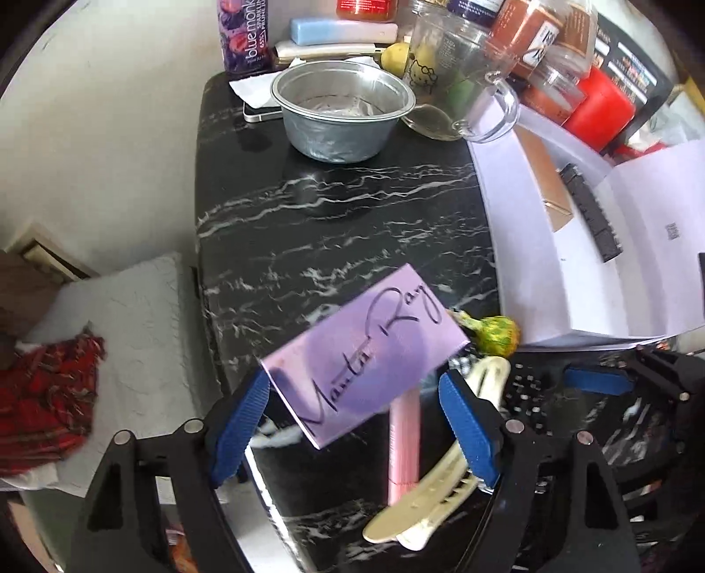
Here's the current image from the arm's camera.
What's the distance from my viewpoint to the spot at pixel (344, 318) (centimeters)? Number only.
12.7

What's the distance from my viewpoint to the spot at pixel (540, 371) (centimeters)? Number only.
15.7

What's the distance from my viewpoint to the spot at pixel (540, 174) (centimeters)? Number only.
16.2

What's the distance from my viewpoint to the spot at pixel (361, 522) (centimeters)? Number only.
11.6

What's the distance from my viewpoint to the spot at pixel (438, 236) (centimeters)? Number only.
17.6

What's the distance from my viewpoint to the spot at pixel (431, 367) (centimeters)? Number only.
11.8

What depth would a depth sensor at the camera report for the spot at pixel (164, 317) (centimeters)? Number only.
40.2

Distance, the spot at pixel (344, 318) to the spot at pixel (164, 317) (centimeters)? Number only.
43.3

